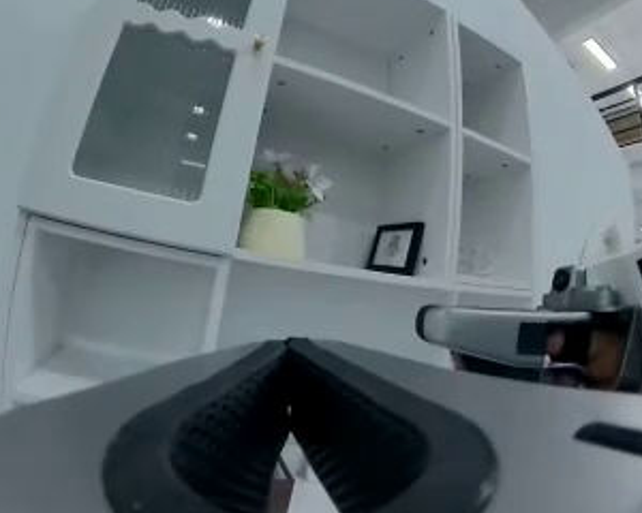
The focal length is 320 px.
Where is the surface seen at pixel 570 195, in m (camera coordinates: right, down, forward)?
(1.118, -0.214, 1.271)

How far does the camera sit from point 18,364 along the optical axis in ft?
1.131

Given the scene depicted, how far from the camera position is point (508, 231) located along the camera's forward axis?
0.778m

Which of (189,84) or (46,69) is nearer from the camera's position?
(189,84)

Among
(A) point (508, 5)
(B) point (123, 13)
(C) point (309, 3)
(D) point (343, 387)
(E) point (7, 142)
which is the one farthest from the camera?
(A) point (508, 5)

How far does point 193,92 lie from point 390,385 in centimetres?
44.7

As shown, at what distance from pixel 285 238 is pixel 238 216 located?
13.8 cm

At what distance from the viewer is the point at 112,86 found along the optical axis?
0.346 metres

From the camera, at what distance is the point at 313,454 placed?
11.2 centimetres

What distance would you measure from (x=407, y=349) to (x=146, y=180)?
0.753 meters

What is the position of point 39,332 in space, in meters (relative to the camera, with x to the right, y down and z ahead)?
(-0.425, 0.143, 0.404)

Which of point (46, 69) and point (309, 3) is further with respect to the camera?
point (309, 3)

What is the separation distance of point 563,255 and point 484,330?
139.5cm

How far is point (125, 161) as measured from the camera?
1.201 feet

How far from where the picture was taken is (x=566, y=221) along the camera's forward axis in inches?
49.13

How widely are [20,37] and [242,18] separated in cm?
58.3

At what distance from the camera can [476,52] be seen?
2.350 feet

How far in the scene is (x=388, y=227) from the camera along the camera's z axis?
752mm

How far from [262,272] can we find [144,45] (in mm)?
499

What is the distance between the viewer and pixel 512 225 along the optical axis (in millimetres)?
769

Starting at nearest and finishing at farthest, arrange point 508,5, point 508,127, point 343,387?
point 343,387, point 508,127, point 508,5

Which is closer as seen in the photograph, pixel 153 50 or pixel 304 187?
pixel 153 50

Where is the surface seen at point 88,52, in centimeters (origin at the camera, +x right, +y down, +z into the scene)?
(-32.8, -27.5, 32.2)
